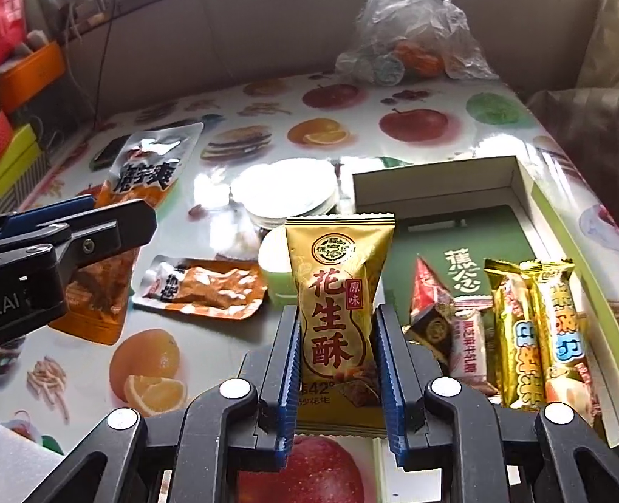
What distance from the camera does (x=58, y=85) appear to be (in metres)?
0.612

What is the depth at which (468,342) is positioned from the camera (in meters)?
0.194

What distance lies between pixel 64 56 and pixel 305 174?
27.78 inches

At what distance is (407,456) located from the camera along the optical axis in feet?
0.213

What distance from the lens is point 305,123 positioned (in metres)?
0.456

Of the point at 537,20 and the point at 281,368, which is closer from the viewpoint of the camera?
the point at 281,368

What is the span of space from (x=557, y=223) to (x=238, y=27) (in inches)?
23.67

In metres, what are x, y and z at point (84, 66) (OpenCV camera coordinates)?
(-0.481, -0.371, 0.609)

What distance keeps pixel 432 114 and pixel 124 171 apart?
1.202ft

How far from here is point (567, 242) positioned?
21.0cm

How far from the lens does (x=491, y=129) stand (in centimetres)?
36.8

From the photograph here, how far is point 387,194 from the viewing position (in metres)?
0.307

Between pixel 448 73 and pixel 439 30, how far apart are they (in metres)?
0.068

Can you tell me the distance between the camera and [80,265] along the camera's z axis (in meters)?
0.112

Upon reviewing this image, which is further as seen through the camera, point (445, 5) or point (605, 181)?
point (605, 181)

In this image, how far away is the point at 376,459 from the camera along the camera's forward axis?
18.1 cm

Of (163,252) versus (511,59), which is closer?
(163,252)

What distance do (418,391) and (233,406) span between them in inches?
1.57

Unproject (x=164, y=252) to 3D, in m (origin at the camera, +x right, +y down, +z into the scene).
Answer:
(-0.137, 0.003, 0.336)

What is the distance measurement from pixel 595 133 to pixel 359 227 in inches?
22.41

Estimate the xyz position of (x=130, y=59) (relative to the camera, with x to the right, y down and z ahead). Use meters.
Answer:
(-0.363, -0.368, 0.609)

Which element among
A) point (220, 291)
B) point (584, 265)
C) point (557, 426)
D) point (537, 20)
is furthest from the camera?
point (537, 20)

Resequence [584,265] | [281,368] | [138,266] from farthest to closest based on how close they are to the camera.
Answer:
1. [138,266]
2. [584,265]
3. [281,368]
